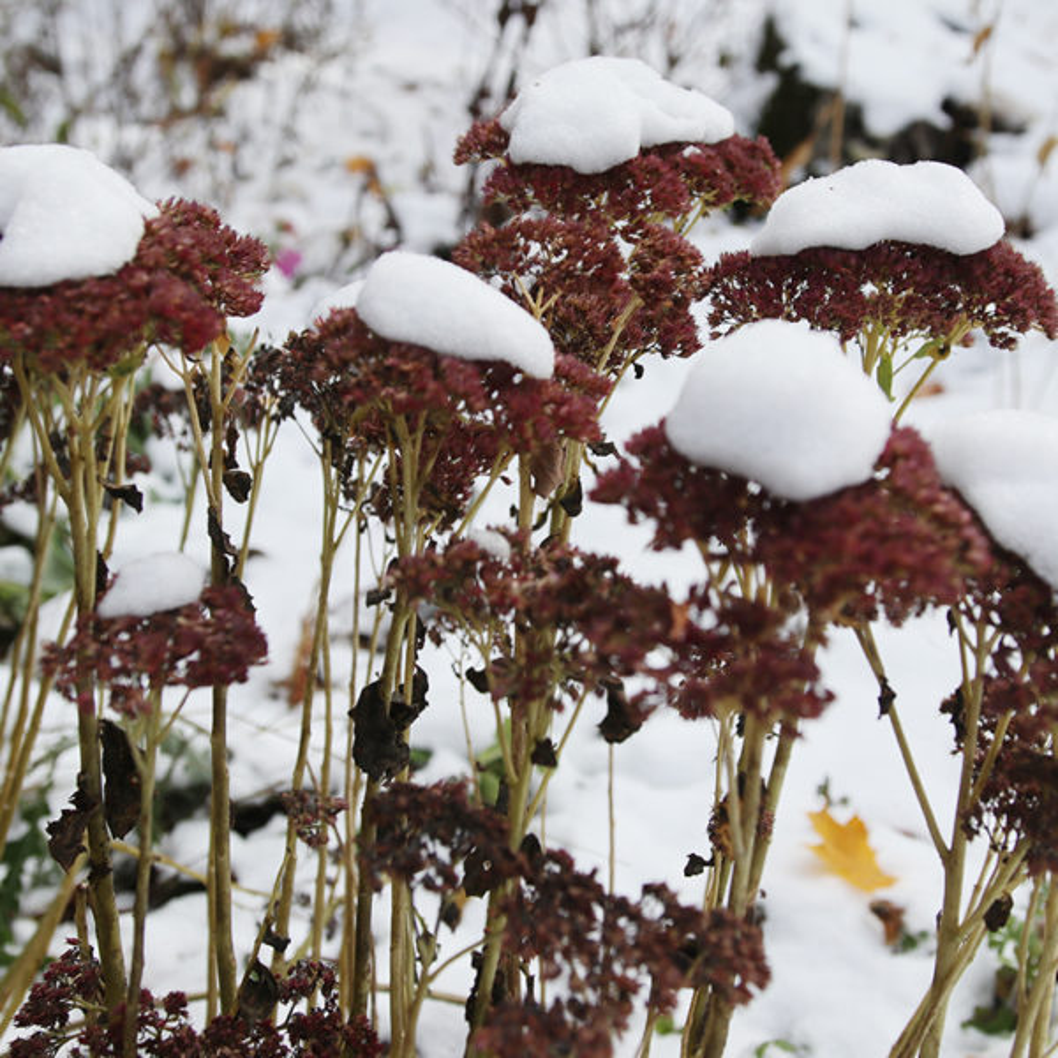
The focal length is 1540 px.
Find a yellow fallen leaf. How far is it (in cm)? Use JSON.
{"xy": [849, 850], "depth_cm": 74.3}
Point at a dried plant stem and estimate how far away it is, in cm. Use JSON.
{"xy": [85, 522], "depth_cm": 47.2}
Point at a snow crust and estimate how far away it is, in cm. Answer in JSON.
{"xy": [882, 210], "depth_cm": 50.4}
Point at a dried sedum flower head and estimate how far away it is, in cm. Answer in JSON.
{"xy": [815, 536], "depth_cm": 37.5}
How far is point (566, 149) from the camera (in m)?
0.508
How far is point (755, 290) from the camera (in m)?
0.531
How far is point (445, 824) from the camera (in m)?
0.424
